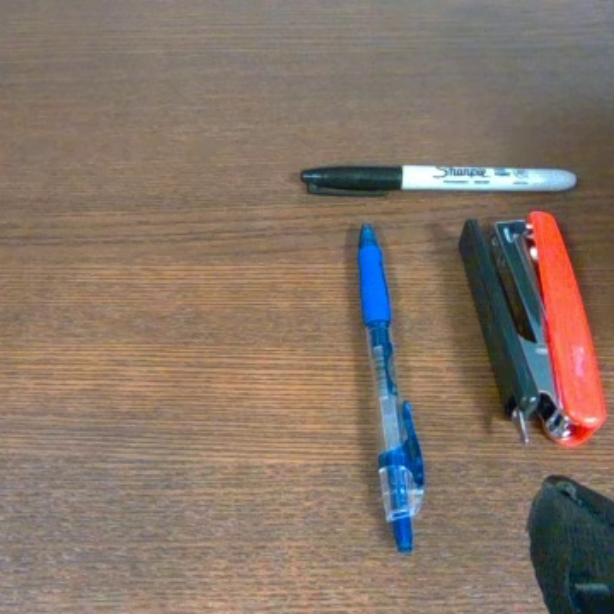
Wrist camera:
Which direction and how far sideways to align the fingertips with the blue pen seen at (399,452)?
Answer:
right: 49 mm
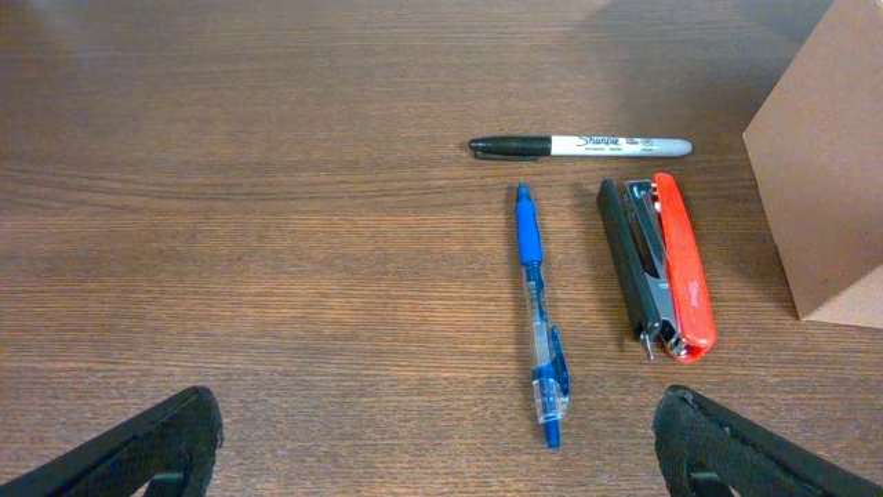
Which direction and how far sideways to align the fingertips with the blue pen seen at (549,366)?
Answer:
right: 49 mm
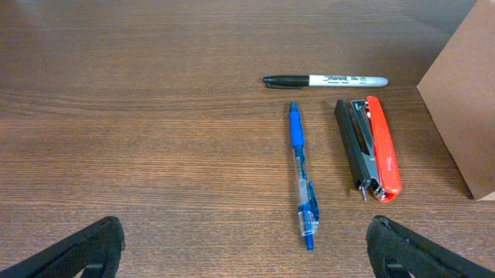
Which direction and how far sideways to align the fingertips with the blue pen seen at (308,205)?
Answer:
right: 49 mm
